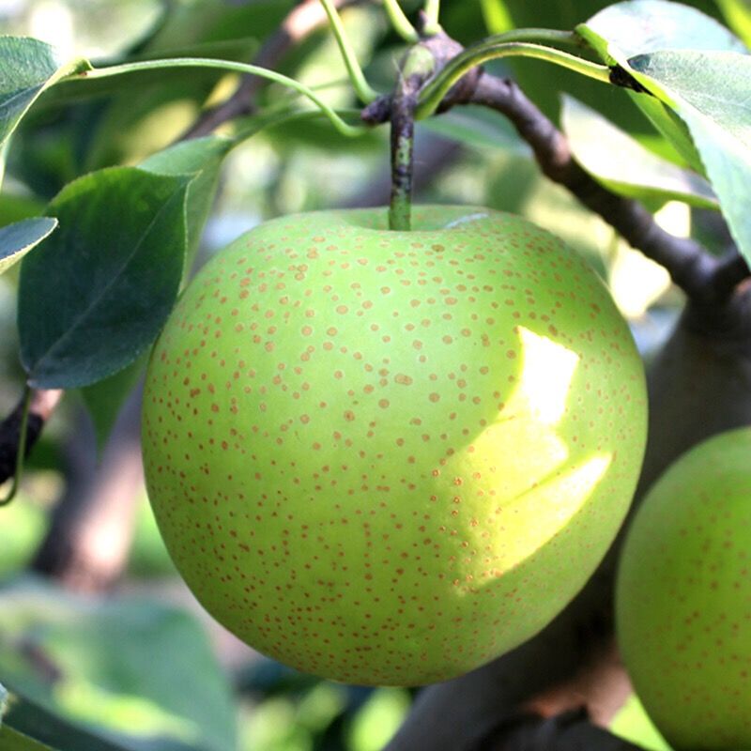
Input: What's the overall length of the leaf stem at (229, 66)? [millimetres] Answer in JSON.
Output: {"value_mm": 49}
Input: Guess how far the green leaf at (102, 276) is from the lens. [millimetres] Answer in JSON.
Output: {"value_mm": 310}
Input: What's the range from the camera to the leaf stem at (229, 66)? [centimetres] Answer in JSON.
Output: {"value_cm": 29.2}
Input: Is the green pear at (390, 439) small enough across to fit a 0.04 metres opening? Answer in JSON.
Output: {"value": false}
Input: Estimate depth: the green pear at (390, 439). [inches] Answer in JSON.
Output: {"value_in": 10.4}
